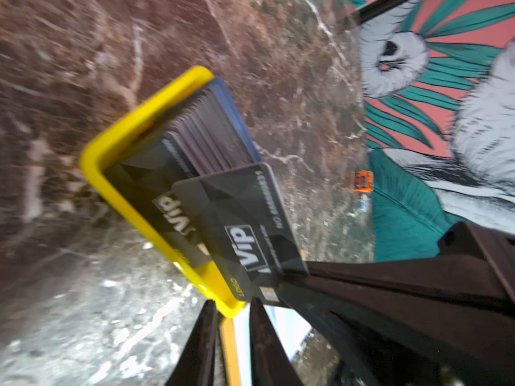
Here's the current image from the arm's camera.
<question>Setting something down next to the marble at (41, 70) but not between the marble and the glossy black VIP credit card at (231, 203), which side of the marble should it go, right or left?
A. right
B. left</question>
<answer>B.</answer>
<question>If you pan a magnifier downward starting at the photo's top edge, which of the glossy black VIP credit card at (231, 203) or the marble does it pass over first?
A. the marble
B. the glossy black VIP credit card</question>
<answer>A.</answer>
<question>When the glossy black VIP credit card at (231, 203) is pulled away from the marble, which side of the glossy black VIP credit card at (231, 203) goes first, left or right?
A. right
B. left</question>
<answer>A.</answer>
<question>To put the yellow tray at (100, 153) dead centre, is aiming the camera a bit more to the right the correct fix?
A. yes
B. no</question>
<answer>B.</answer>
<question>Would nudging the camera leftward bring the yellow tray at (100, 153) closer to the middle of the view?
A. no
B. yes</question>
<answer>B.</answer>
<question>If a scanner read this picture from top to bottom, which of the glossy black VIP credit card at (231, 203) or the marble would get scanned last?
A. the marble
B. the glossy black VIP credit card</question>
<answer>B.</answer>
